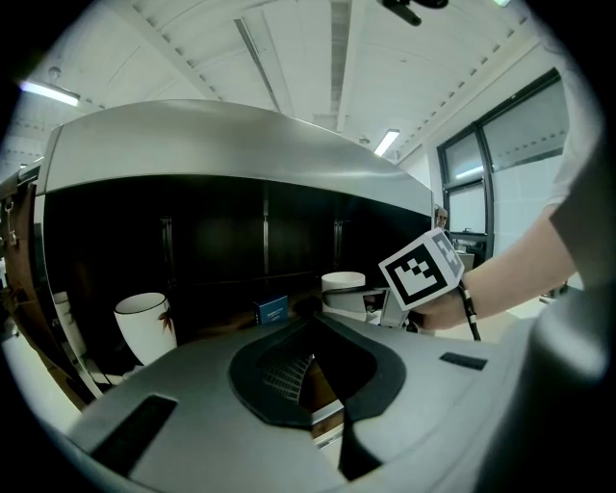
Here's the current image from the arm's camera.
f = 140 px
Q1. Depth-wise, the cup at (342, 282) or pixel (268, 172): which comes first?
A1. pixel (268, 172)

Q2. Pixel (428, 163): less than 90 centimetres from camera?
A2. no

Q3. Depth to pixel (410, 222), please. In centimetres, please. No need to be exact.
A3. 41 centimetres

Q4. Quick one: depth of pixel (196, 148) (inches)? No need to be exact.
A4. 4 inches

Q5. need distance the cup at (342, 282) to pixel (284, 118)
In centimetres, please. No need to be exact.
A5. 24 centimetres

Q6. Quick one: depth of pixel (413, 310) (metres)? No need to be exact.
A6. 0.16 metres

